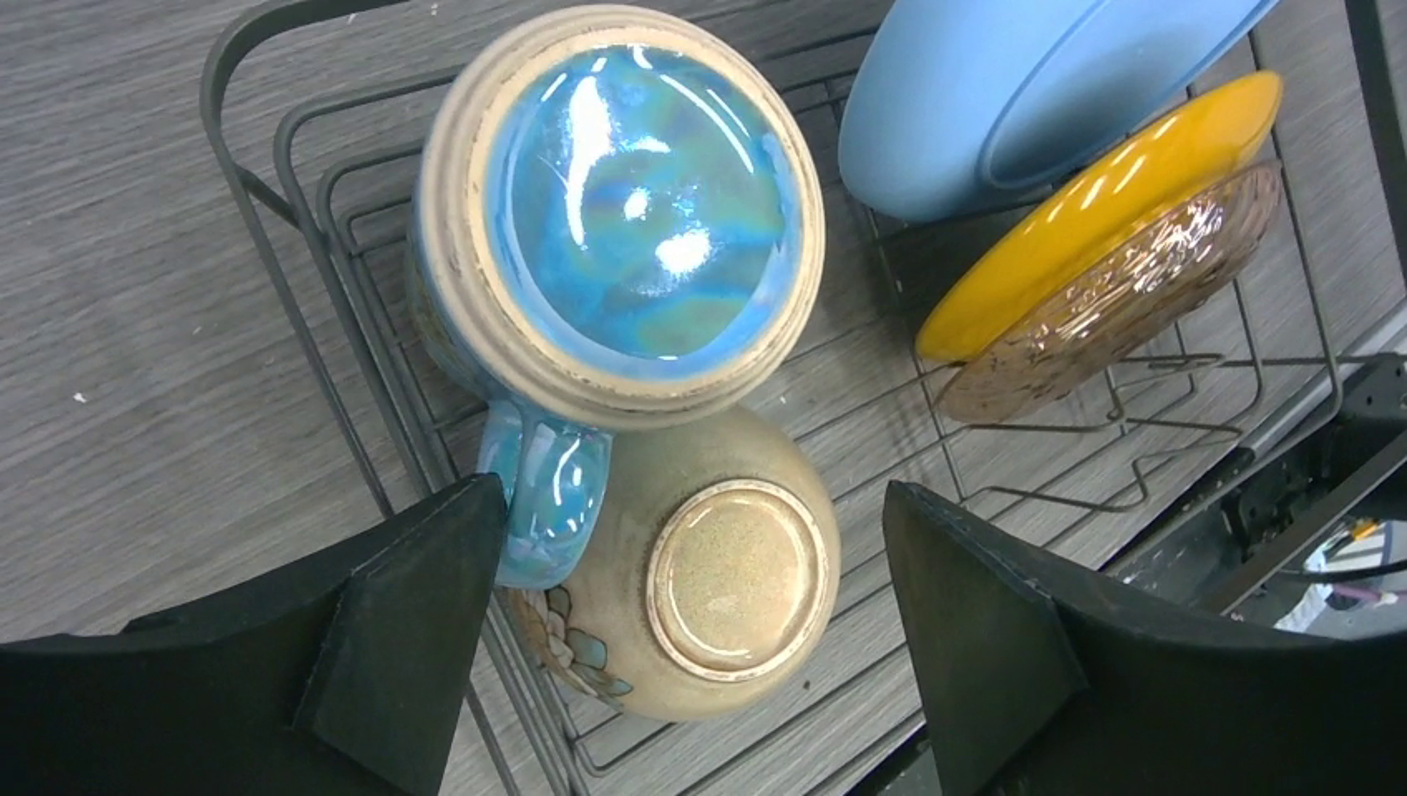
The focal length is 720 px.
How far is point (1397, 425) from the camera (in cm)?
43.4
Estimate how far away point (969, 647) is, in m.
0.100
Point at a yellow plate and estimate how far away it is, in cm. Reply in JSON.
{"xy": [1198, 145], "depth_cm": 21.5}
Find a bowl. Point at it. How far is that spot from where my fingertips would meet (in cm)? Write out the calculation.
Where the fingertips would meet: pixel (688, 488), depth ≈ 14.9 cm
Bowl: pixel (676, 629), depth ≈ 19.8 cm
Forward = object depth - fingertip depth = 19.8 - 14.9 = 4.9 cm
Right of the fingertips ≈ -0.4 cm
Down from the fingertips ≈ 4.5 cm
Total distance = √(forward² + right² + down²) = √(4.9² + (-0.4)² + 4.5²) = 6.7 cm
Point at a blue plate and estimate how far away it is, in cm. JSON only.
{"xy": [1004, 87], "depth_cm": 20.7}
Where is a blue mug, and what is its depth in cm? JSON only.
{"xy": [618, 228], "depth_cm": 13.5}
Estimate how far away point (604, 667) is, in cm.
19.9
